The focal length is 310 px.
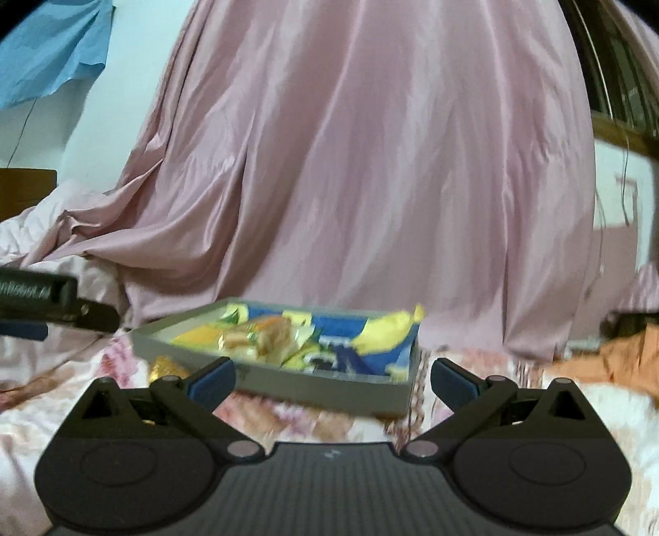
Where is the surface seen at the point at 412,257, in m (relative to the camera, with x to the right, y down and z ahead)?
(0.151, -0.057, 0.573)

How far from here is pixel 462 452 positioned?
5.1cm

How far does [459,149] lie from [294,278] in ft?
1.398

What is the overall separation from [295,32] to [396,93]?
263mm

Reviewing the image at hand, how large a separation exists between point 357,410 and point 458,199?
17.55 inches

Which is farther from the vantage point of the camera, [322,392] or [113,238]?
[113,238]

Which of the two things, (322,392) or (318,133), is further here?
(318,133)

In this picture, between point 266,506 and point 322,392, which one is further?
point 322,392

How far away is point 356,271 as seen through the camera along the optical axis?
1.938 ft

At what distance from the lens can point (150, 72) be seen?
0.748 metres

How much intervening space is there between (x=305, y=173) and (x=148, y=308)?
430 mm

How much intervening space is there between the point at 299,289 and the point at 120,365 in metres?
0.384

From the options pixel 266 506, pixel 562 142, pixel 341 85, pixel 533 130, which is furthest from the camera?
pixel 341 85

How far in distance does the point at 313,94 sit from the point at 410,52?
0.747 ft

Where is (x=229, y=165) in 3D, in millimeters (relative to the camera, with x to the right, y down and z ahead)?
(-214, -248, 568)

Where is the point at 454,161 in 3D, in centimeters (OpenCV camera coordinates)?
(22.9, -23.7, 51.2)

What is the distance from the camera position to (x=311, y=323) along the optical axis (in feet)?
1.683

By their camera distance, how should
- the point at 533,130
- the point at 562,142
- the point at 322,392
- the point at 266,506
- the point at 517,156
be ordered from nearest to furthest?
1. the point at 266,506
2. the point at 322,392
3. the point at 562,142
4. the point at 533,130
5. the point at 517,156

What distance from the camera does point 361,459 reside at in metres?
0.052

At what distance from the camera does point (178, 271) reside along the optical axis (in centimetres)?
52.7

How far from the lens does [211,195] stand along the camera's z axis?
0.535 metres

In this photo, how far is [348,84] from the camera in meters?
0.580

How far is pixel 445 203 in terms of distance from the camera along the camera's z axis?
53.8 centimetres
